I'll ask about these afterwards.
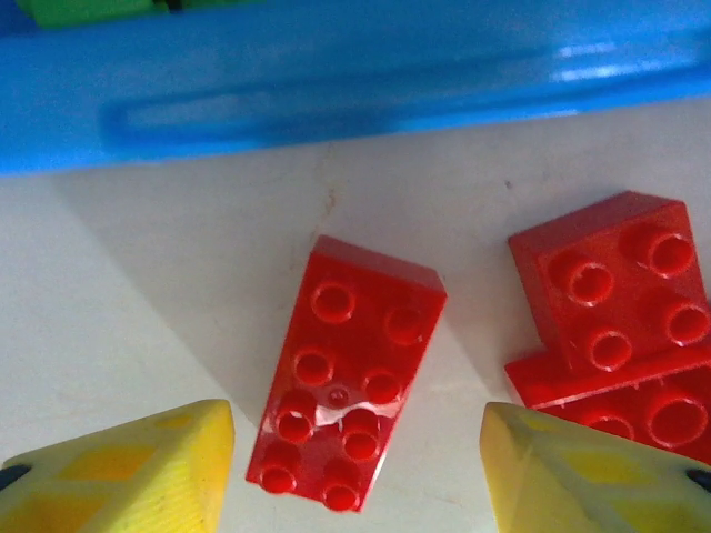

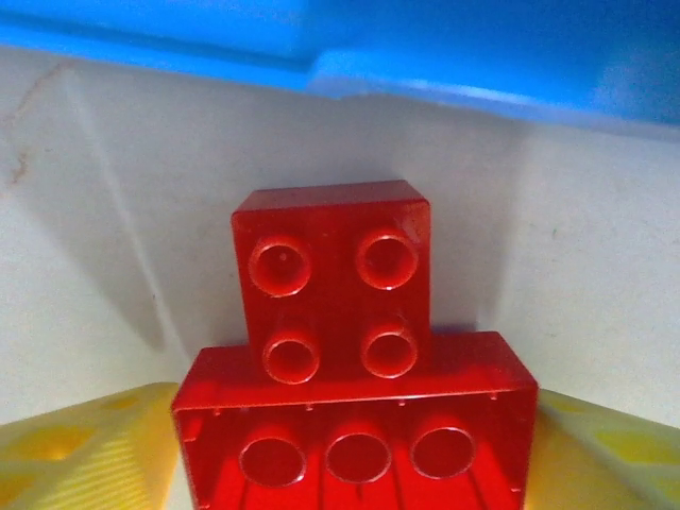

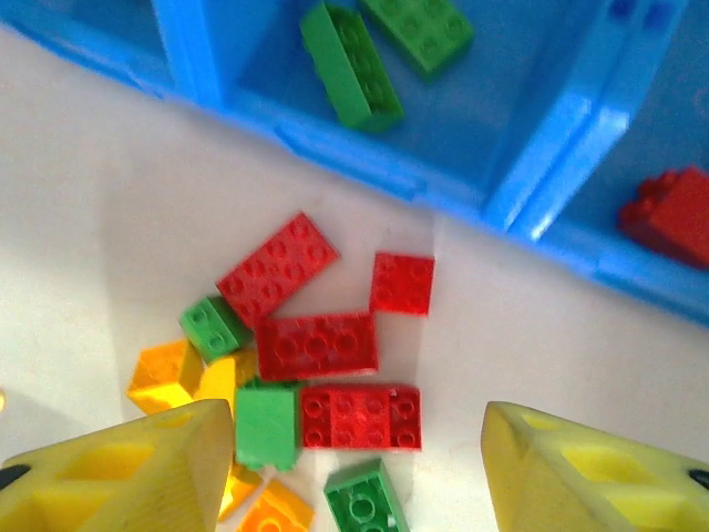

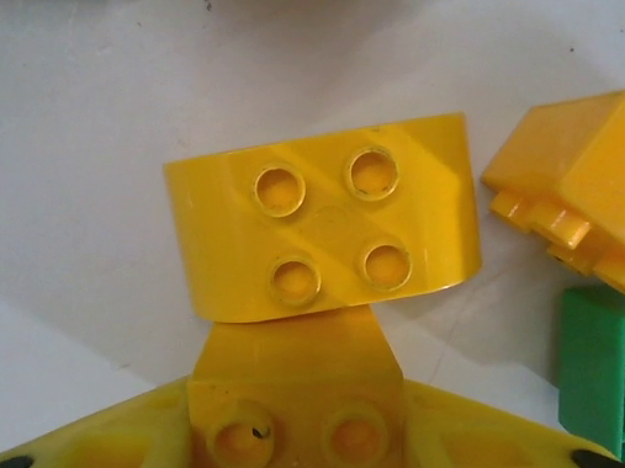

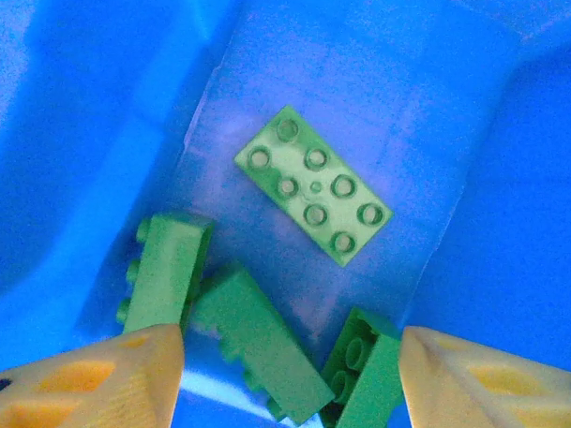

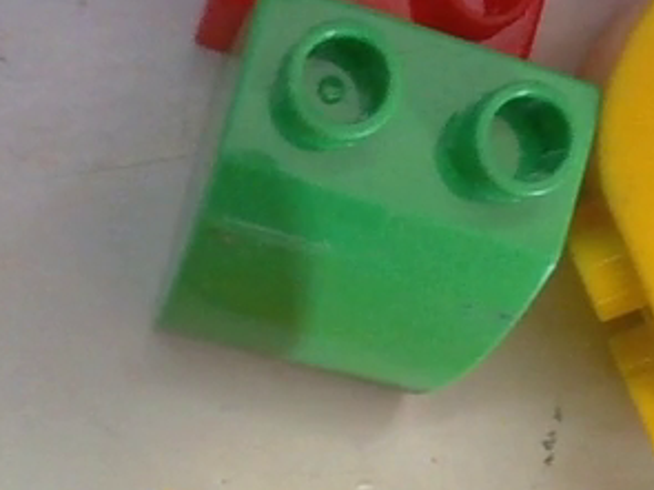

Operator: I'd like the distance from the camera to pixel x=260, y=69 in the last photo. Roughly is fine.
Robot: about 7 cm
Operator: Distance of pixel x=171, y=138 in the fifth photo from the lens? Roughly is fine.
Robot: about 14 cm
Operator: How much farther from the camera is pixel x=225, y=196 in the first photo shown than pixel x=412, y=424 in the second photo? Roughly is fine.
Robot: 4 cm
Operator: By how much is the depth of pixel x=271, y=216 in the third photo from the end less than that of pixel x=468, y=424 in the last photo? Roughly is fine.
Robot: 2 cm
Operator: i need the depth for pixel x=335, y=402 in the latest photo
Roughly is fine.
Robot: about 10 cm
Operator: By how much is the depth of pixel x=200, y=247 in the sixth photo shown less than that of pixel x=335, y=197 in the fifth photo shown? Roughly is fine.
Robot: 7 cm
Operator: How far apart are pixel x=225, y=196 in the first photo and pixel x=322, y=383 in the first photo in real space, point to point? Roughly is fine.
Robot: about 5 cm
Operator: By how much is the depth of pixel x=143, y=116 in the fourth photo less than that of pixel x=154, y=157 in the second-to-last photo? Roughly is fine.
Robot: 3 cm
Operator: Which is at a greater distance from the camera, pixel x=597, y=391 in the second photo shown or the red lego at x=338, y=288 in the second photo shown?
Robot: pixel x=597, y=391 in the second photo shown
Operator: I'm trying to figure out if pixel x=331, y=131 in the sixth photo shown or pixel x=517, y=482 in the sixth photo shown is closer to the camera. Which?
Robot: pixel x=331, y=131 in the sixth photo shown
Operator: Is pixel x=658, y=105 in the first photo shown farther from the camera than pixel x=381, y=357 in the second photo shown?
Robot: yes
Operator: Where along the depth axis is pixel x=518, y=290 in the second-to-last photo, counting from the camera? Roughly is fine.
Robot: about 12 cm
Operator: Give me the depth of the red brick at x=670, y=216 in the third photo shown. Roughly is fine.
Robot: about 20 cm
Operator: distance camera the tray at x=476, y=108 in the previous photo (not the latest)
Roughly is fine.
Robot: about 17 cm
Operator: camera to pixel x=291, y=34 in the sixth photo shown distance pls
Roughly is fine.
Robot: about 7 cm
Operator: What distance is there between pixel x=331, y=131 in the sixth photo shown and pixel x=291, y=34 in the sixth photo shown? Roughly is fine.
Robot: about 1 cm
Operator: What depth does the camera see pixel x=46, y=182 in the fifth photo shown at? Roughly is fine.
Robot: about 7 cm
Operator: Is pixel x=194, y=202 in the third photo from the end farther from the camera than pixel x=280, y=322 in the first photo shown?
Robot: no
